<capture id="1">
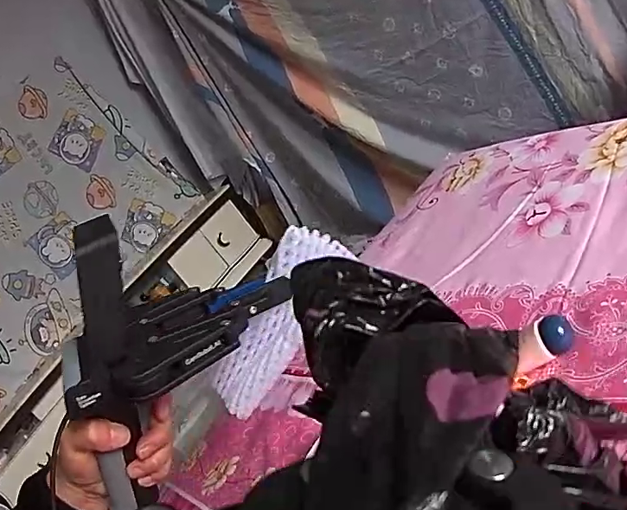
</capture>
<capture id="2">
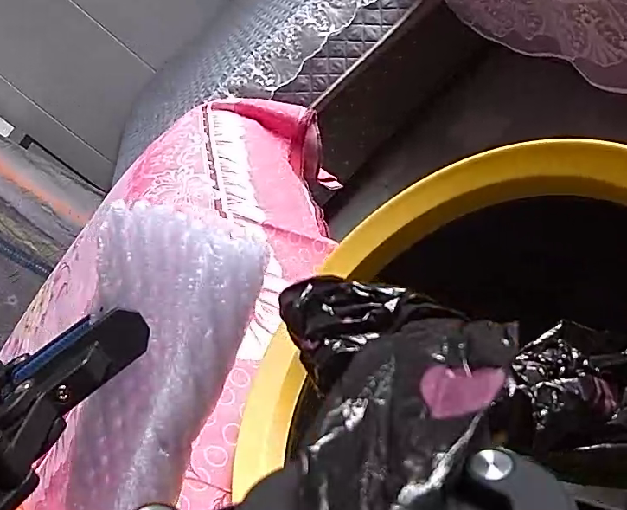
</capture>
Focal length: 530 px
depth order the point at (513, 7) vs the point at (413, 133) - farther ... The point at (413, 133)
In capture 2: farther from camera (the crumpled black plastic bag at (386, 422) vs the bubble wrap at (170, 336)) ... The bubble wrap
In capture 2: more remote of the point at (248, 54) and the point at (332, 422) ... The point at (248, 54)
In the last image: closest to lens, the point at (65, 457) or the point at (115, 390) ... The point at (115, 390)
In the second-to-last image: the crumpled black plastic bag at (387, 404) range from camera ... 92 mm
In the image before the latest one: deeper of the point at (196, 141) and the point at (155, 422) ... The point at (196, 141)
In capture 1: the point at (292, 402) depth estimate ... 563 mm
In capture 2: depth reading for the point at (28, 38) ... 1687 mm
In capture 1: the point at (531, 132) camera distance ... 1515 mm
